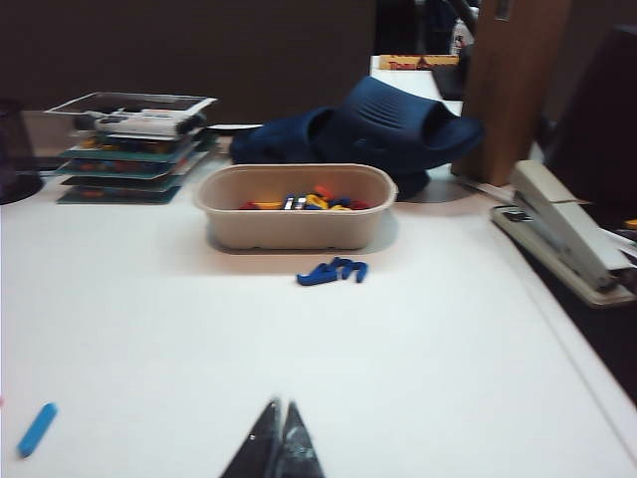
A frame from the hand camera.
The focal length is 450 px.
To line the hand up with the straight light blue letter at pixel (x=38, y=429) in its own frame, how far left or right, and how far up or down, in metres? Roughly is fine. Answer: left by 0.15 and down by 0.14
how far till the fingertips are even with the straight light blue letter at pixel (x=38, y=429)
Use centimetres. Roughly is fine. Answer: 10
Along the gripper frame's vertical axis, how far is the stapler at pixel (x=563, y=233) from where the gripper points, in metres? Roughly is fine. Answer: down by 0.11
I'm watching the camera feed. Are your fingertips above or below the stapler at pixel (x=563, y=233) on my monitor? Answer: below
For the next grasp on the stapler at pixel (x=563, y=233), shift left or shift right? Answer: right
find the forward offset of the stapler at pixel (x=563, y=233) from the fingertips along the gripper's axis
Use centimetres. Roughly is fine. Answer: 27
